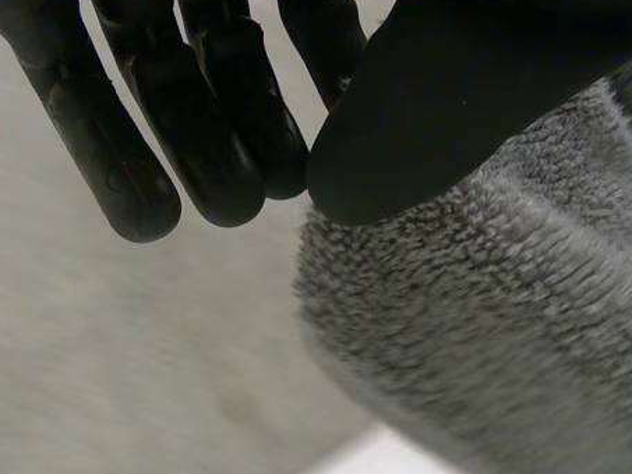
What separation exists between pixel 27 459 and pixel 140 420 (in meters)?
0.107

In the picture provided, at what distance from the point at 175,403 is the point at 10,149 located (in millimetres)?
311

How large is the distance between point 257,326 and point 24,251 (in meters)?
0.256

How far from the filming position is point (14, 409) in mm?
504

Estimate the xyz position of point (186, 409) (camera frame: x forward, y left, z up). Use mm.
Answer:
(572, 137, -182)

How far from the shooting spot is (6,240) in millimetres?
524

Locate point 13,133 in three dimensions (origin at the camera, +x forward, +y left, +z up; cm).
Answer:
(54.3, 31.0, 10.7)

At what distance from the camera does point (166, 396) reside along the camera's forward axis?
1.857 feet

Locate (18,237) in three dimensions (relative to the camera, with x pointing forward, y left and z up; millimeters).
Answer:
(530, 296, -1)

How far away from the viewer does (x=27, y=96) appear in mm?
555

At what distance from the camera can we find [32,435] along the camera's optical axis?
1.665 ft

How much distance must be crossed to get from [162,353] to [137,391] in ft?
0.147

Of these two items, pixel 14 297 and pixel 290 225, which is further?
pixel 290 225

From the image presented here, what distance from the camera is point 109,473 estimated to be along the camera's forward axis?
53.0 cm

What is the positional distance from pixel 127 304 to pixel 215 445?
0.580ft

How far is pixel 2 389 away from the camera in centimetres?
50.2

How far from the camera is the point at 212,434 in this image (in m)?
0.579

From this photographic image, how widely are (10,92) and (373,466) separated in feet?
1.755

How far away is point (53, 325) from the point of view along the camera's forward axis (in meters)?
0.530
